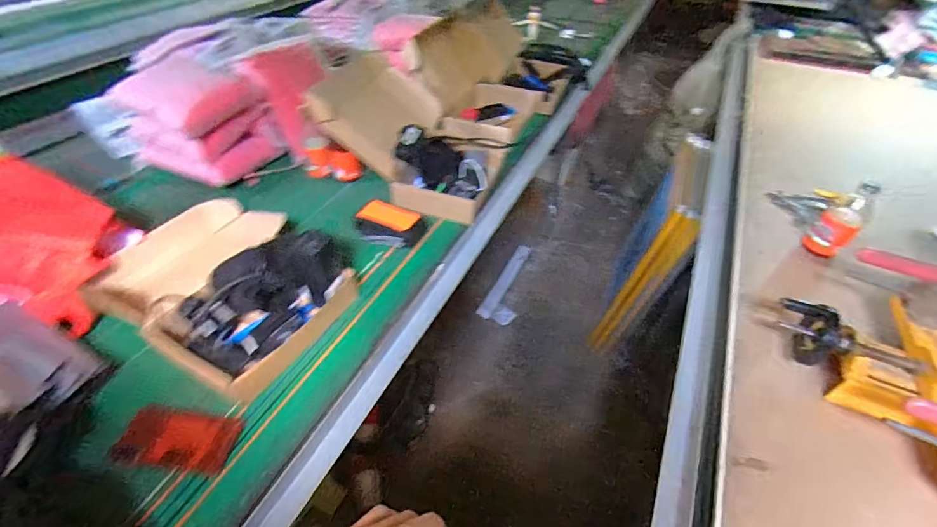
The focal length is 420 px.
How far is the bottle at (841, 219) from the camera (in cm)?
85.2
